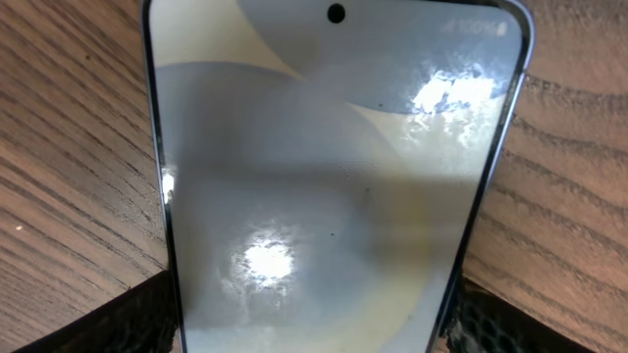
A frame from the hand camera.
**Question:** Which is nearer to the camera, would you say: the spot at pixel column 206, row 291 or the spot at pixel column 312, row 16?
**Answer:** The spot at pixel column 312, row 16.

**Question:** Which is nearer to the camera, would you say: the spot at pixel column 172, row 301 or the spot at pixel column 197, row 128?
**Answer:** The spot at pixel column 197, row 128.

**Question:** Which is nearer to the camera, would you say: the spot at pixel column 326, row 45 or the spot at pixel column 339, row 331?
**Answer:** The spot at pixel column 326, row 45.

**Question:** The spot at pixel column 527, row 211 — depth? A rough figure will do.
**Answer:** 8 cm.

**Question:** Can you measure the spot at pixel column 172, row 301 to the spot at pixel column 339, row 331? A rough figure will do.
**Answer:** 5 cm.

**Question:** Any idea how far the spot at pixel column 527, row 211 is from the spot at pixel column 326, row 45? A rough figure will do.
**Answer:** 7 cm.

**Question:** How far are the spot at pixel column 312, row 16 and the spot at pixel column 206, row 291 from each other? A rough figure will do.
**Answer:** 7 cm.

